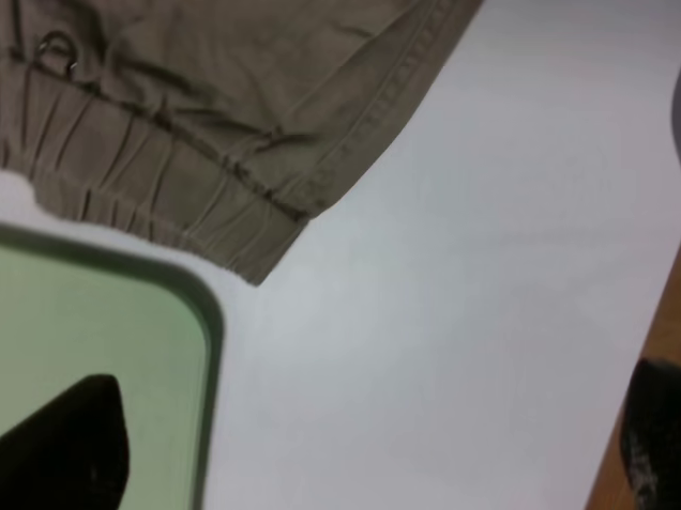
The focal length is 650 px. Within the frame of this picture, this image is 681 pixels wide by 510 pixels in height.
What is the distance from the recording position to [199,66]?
294mm

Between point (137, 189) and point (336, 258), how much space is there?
9.8 centimetres

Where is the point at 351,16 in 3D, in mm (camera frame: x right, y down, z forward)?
(5, -102, 280)

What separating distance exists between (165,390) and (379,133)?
0.602 feet

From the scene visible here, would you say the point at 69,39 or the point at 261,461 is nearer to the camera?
the point at 69,39

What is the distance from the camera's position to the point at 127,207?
0.311 metres

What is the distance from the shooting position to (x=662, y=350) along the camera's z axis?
301 mm

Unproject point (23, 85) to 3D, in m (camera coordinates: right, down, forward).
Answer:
(-0.140, -0.075, 0.289)

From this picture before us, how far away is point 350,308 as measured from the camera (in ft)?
1.066

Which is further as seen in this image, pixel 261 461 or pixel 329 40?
pixel 261 461

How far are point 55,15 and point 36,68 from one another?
2.4cm

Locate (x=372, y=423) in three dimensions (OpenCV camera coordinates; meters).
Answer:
(0.017, 0.089, 0.342)

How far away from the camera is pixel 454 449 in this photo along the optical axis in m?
0.338

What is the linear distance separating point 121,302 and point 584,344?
0.234m

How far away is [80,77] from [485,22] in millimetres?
176

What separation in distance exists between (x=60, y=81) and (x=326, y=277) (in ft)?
0.488

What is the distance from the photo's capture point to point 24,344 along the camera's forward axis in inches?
14.49

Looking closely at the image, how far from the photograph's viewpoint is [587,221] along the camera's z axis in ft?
0.954

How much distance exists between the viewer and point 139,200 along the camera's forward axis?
0.301 metres

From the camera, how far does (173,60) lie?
29.3 cm
